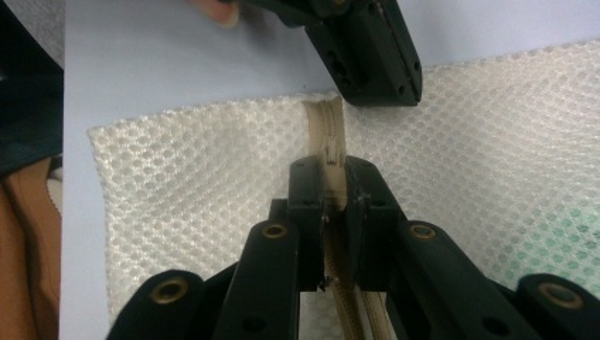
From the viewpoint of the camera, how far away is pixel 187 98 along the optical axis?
128 mm

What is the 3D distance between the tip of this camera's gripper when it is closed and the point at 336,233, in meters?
0.03

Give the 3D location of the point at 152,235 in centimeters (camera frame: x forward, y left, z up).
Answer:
(11.1, 5.3, -2.4)

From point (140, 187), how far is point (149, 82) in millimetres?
46

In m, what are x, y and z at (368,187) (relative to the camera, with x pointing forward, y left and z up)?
(0.077, -0.017, -0.004)

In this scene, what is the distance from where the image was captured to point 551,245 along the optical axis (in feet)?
0.35

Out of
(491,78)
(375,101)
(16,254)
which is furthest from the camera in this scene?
(16,254)

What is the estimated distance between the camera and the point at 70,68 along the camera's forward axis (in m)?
0.13

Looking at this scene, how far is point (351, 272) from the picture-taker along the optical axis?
0.258 feet

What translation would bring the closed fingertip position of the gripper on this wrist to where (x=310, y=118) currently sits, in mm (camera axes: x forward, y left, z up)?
(-4, 5, 25)

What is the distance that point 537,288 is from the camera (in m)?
0.05

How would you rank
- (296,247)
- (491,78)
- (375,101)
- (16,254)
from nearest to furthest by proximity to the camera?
(296,247) < (375,101) < (491,78) < (16,254)

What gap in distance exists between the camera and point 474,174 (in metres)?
0.12

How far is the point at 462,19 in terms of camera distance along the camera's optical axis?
0.13 metres

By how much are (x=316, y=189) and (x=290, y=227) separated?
0.044 ft

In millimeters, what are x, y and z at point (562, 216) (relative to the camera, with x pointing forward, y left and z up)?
(108, -93, -16)

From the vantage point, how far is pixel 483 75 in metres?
0.12

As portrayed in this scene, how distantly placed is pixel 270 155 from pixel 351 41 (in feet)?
0.16

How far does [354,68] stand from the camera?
9.5 cm

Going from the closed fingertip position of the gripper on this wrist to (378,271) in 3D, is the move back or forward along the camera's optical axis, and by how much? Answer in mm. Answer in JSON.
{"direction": "back", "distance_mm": 40}

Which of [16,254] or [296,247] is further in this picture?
[16,254]

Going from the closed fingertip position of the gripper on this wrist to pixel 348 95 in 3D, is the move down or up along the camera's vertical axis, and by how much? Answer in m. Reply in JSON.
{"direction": "up", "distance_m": 0.032}

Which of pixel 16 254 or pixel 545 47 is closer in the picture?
pixel 545 47

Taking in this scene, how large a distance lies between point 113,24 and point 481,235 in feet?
0.58

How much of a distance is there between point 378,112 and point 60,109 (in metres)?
0.32

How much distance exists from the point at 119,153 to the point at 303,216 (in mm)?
87

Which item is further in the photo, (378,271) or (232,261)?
(232,261)
